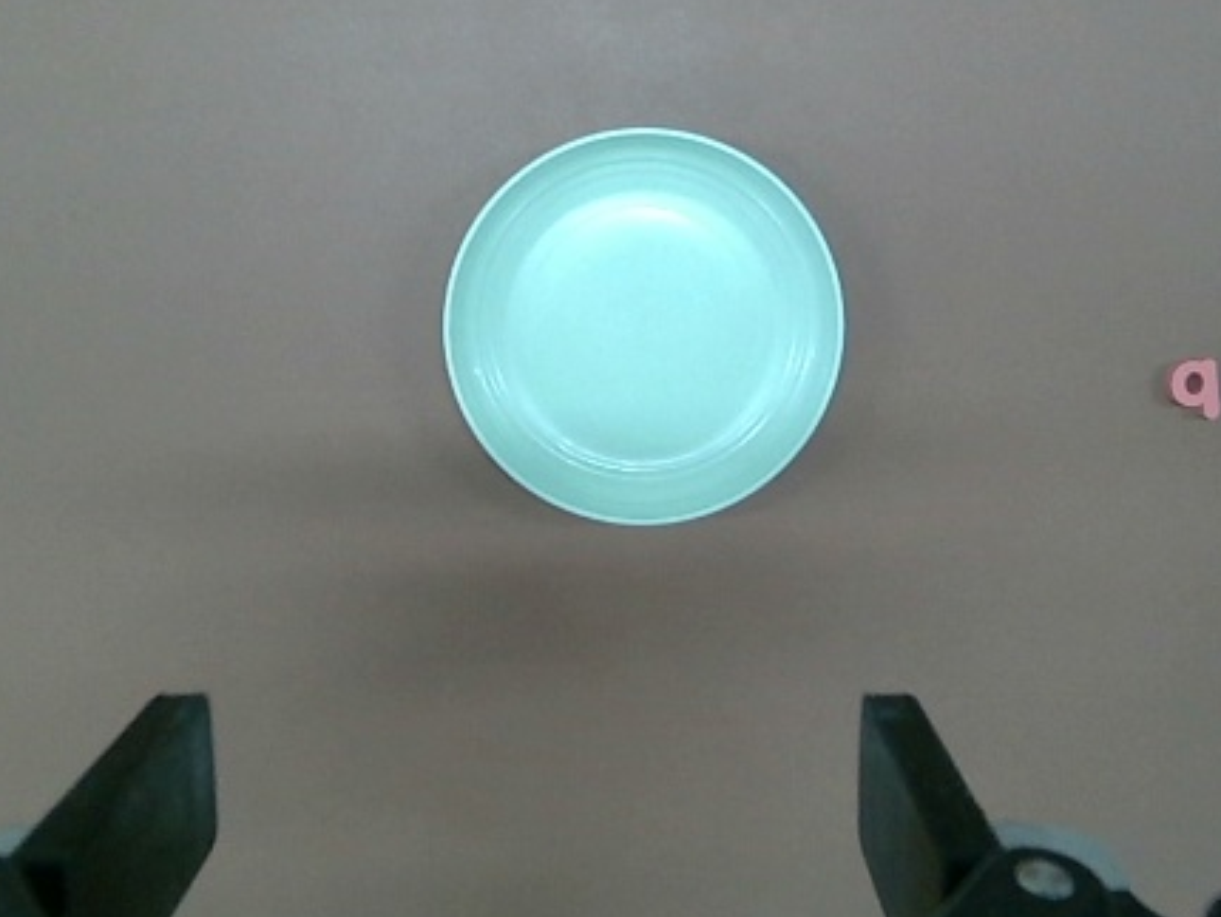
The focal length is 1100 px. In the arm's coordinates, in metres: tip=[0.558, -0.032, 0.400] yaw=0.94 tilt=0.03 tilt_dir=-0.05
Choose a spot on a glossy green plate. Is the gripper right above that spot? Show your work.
Glossy green plate: pixel (645, 310)
Spot straight below the gripper: (576, 337)
Error right in the image ≈ 0.035 m
Error up in the image ≈ 0.013 m
Image right, in the arm's axes = (cos(yaw), sin(yaw)) = (cos(0.94), sin(0.94)) = (0.590, 0.808)
Image up, in the arm's axes = (-sin(yaw), cos(yaw)) = (-0.808, 0.590)
Move = error right * image right + error up * image up = 0.035 * (0.590, 0.808) + 0.013 * (-0.808, 0.590) = (0.010, 0.036) m
Goal = tip + move = (0.558, -0.032) + (0.010, 0.036) = (0.568, 0.004) m
Length of the move = sqrt(0.010^2 + 0.036^2) = 0.037 m
Lined up (within 0.02 m)? 0.037 >= 0.02, so no
